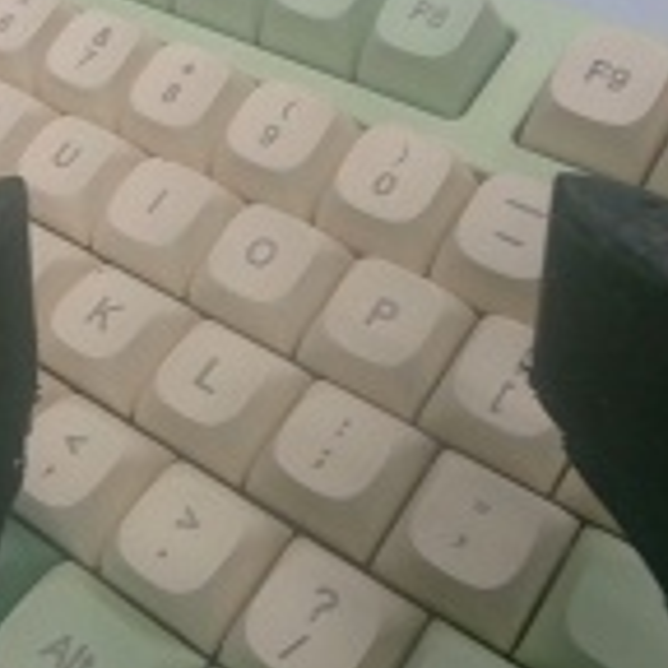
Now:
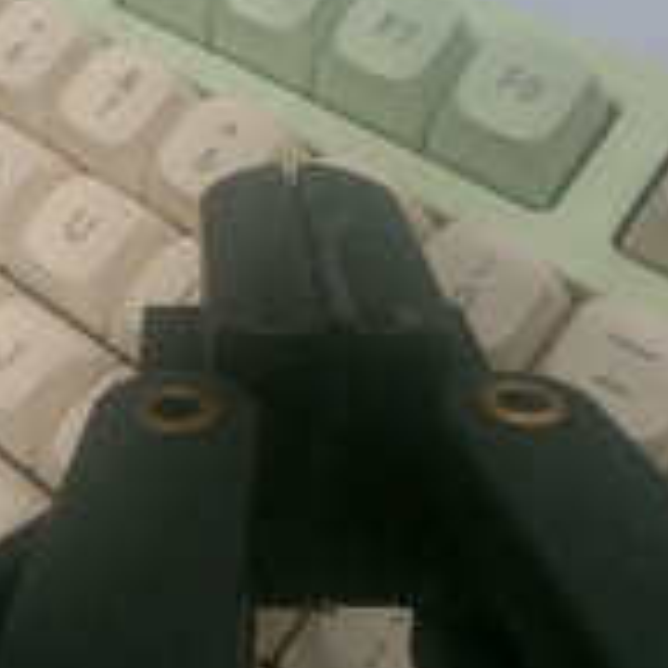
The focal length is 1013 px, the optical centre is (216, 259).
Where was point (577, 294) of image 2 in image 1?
[481, 175]
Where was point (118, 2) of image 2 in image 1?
out of view
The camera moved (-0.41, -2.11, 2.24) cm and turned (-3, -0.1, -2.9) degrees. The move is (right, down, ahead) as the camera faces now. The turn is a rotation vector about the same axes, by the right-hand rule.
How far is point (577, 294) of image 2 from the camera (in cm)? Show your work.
Same point in image 1: (481, 175)
Lens distortion: small
Corrected for the turn = (481, 175) rotated by (3, 0.1, 2.9) degrees = (490, 135)
Disparity in y = 135 - 294 = -159 px
Pixels from centre = 135 - 259 = -124 px
Depth = (focal length * move down - pixels from centre * move ahead) / disparity = (1013 * (-2.11) - (-124) * 2.24) / (-159) = (-2137.43 - (-277.76)) / (-159) = -1859.67 / (-159) = 11.7 cm
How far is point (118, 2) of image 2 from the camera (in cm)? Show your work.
Same point in image 1: out of view, so can't triangulate
Depth by eye: about 16.2 cm
